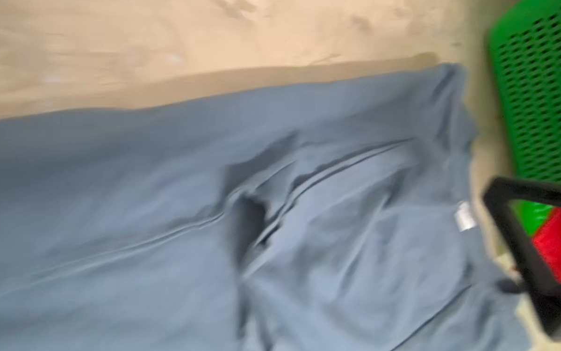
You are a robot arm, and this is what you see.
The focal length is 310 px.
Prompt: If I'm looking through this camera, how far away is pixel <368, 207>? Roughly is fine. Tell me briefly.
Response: Approximately 27 cm.

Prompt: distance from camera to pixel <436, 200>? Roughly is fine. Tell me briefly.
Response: Roughly 32 cm.

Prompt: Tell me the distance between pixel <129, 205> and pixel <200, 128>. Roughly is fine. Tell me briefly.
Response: Around 7 cm.

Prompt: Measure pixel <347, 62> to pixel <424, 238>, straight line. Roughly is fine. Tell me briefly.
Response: Close to 17 cm.

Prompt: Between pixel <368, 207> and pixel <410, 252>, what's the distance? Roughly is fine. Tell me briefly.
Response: Best guess: 6 cm.

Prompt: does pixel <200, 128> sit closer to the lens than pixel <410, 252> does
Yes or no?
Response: Yes.

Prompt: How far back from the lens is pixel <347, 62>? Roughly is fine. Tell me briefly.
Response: Maybe 30 cm.

